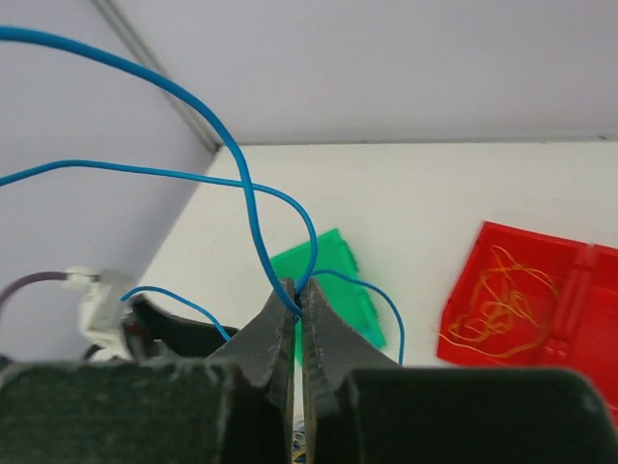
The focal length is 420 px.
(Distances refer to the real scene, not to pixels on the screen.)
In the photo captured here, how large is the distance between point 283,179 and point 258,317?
30.87 inches

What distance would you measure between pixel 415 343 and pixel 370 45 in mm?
466

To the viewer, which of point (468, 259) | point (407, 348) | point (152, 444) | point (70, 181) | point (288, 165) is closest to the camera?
point (152, 444)

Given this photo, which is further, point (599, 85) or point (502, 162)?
point (502, 162)

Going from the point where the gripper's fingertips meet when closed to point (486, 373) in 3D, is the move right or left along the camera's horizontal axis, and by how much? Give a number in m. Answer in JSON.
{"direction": "right", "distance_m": 0.018}

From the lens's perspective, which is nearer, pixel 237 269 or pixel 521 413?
pixel 521 413

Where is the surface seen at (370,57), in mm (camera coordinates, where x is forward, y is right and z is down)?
(692, 101, -288)

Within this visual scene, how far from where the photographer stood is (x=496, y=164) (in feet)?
2.270

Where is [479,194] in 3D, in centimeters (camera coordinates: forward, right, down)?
(66.9, 27.2, -5.9)

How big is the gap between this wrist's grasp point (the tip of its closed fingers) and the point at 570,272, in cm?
43.5

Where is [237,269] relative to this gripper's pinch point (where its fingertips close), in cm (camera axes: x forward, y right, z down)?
(62.5, -13.1, 5.0)

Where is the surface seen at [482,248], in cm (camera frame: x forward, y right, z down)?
(54.2, 22.4, 2.2)

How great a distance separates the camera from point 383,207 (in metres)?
0.729

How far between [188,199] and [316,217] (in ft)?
1.313

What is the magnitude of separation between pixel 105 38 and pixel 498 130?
756 mm

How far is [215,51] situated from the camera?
2.640 feet

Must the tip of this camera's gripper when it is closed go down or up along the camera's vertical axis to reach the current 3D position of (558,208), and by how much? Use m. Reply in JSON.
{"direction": "up", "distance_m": 0.053}

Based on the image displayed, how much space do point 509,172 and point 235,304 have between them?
50.6cm

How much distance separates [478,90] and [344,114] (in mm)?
251

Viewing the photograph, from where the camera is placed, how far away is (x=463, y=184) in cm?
69.5

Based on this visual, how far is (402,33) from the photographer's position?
2.093 ft

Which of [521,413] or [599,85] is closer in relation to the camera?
[521,413]

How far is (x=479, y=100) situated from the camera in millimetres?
682

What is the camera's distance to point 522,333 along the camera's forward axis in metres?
0.519

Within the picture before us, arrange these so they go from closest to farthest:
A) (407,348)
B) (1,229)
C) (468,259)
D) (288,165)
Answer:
(468,259), (407,348), (1,229), (288,165)

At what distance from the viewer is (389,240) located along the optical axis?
684mm

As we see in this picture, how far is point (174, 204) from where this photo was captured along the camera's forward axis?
3.253 ft
